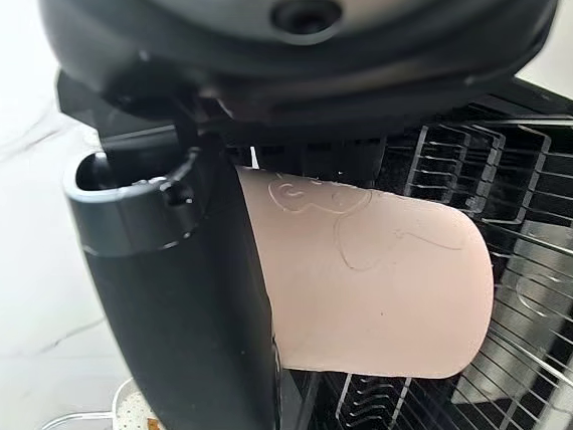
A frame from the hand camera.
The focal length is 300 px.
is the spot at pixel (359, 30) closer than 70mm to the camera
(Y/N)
Y
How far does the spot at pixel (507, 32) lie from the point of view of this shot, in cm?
5.1cm
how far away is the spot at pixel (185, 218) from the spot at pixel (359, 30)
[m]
0.041m
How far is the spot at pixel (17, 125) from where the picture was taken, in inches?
16.8in
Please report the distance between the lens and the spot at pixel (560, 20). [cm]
31.4cm
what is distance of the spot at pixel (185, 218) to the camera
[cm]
5.5cm
